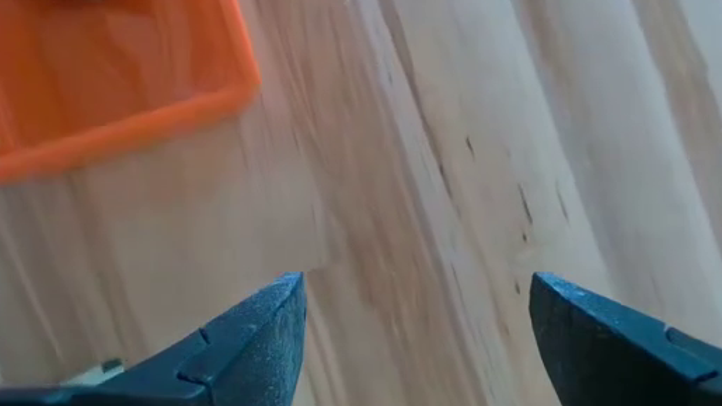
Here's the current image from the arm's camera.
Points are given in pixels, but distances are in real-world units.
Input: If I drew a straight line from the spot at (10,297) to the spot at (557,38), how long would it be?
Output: 8.8 inches.
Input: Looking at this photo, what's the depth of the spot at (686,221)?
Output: 6.6 inches.
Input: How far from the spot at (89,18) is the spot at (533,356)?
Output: 8.1 inches.
